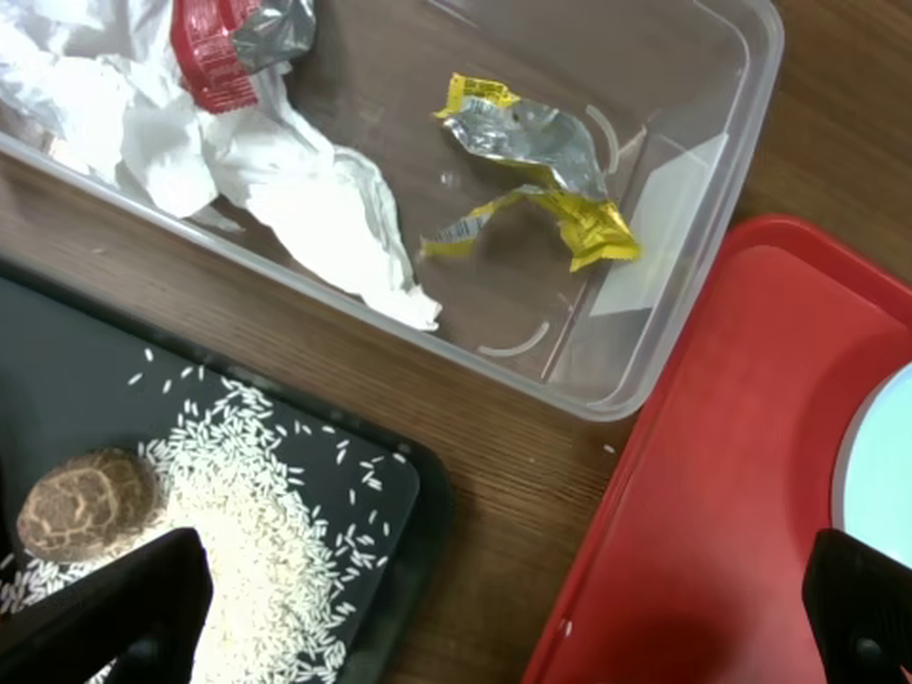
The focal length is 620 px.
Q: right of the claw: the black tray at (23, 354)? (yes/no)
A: no
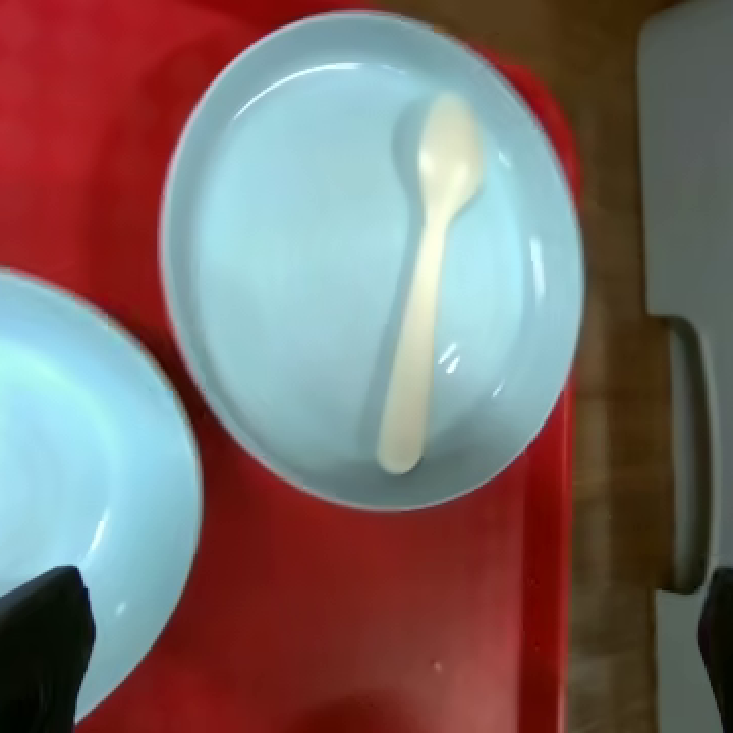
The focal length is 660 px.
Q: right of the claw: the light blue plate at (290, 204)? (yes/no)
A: no
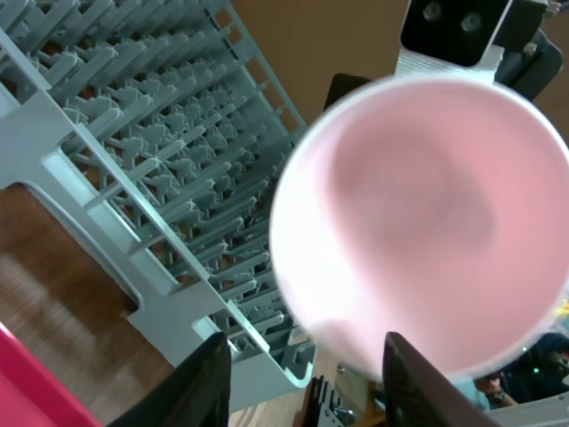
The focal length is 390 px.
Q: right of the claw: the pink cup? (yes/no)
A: yes
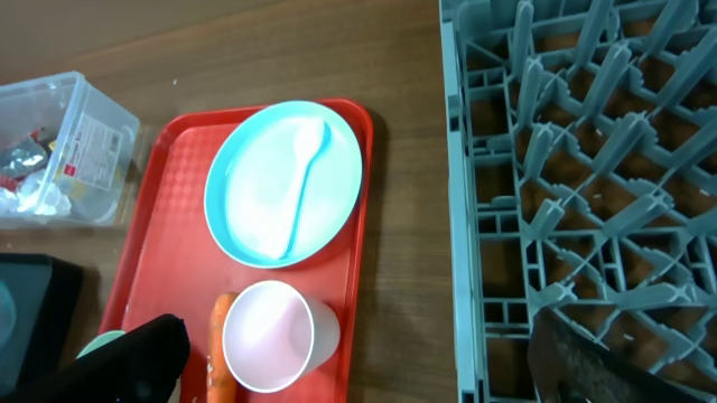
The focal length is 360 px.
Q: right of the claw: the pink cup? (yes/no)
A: no
